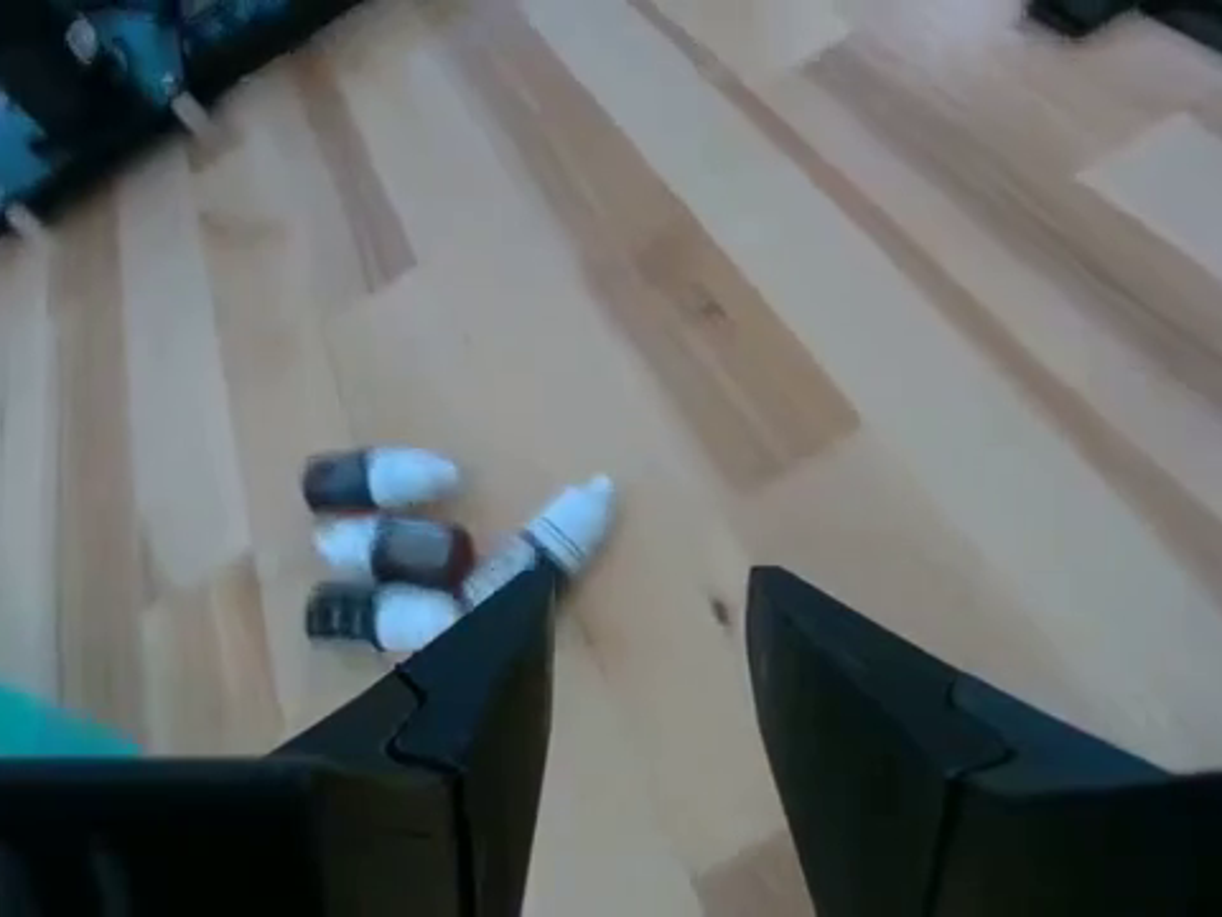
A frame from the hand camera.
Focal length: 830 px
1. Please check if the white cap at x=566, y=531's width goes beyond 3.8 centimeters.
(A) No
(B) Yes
A
